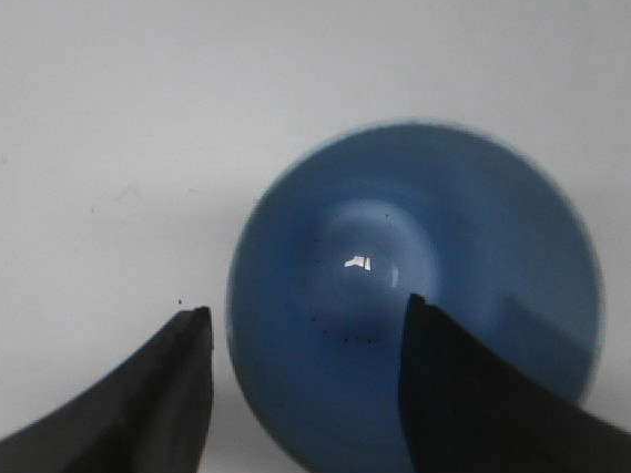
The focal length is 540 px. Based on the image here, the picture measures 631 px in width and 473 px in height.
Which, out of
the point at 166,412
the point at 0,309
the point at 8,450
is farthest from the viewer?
the point at 0,309

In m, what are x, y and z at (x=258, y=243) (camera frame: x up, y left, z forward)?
(-0.002, 0.016, 0.158)

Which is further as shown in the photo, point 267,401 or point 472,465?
point 267,401

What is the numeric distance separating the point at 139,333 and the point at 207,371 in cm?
7.8

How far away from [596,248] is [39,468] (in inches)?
7.40

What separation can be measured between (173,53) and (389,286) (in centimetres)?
11.1

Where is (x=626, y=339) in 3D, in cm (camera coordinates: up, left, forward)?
(-3.6, -10.9, 19.6)

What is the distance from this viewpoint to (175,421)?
9.6 cm

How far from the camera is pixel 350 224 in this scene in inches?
7.47

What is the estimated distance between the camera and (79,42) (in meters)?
0.19

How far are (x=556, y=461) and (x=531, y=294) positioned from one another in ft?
0.24

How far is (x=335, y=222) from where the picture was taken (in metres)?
0.19

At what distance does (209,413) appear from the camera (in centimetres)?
12.2

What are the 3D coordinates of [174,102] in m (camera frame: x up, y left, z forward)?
(0.047, 0.049, 0.188)

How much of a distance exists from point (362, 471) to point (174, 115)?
5.13 inches

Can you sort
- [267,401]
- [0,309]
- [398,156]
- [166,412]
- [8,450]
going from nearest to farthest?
[8,450] → [166,412] → [267,401] → [398,156] → [0,309]

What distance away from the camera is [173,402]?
0.308ft

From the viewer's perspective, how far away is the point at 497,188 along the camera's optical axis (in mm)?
130

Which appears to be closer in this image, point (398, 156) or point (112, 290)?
point (398, 156)

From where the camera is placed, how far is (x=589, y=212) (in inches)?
7.72

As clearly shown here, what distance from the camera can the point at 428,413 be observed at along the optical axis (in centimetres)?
10.7

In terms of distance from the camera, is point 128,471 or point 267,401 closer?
point 128,471

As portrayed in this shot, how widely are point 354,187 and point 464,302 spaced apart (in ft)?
0.16
